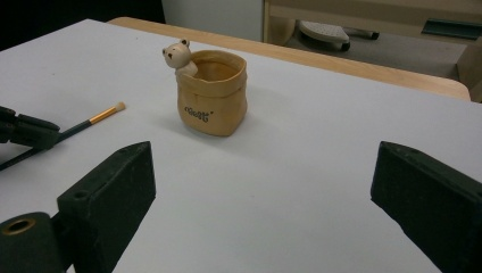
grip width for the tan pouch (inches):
3
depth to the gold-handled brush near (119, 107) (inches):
13
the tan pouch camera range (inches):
10
